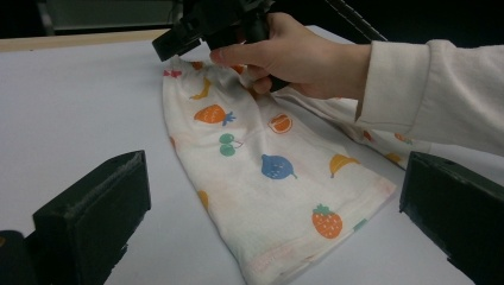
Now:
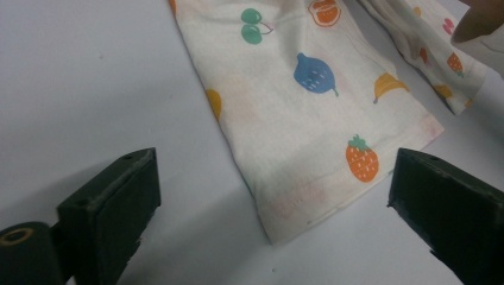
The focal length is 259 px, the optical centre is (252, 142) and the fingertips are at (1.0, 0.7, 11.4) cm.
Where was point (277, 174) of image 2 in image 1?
[253, 241]
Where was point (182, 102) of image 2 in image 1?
[181, 203]
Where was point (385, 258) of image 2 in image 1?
out of view
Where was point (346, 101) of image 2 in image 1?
[305, 180]
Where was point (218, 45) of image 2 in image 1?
[204, 161]
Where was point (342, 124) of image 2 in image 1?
[306, 197]
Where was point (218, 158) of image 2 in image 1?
[208, 237]
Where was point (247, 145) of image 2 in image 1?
[229, 224]
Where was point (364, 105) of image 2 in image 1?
[322, 180]
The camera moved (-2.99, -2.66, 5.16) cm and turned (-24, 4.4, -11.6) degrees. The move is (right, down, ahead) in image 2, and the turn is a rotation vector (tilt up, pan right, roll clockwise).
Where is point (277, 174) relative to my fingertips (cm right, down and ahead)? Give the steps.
Match in image 1: (253, 241)
Lens distortion: small
With the camera's turn undone = (253, 241) rotated by (24, -4.4, 11.6) degrees = (225, 125)
Disparity in x = 225 - 277 = -52 px
Pixels from centre = 225 - 252 = -27 px
Depth = (focal length * move right - pixels from centre * move ahead) / disparity = (259 * (-2.99) - (-27) * 5.16) / (-52) = (-774.41 - (-139.32)) / (-52) = -635.09 / (-52) = 12.2 cm
Right of the camera = (x - centre x) * depth / focal length = (277 - 252) * 12.2 / 259 = 1.2 cm
Down from the camera = (y - centre y) * depth / focal length = (174 - 142) * 12.2 / 259 = 1.5 cm
Offset = (right, down, depth) - fingertips = (1.2, 1.5, 12.2) - (1.0, 0.7, 11.4) = (0.2, 0.8, 0.8) cm
Is that point where the fingertips would close? maybe
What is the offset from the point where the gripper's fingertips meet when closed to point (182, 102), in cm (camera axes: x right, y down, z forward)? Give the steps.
Match in image 1: (181, 203)
Lens distortion: small
With the camera's turn undone = (181, 203) rotated by (24, -4.4, 11.6) degrees = (159, 75)
Disparity in y = 75 - 102 = -27 px
Pixels from centre = 75 - 142 = -67 px
Depth = (focal length * move down - pixels from centre * move ahead) / disparity = (259 * (-2.66) - (-67) * 5.16) / (-27) = (-688.94 - (-345.72)) / (-27) = -343.22 / (-27) = 12.7 cm
Right of the camera = (x - centre x) * depth / focal length = (182 - 252) * 12.7 / 259 = -3.4 cm
Down from the camera = (y - centre y) * depth / focal length = (102 - 142) * 12.7 / 259 = -2.0 cm
Offset = (right, down, depth) - fingertips = (-3.4, -2.0, 12.7) - (1.0, 0.7, 11.4) = (-4.4, -2.7, 1.3) cm
Is that point where the fingertips would close? no
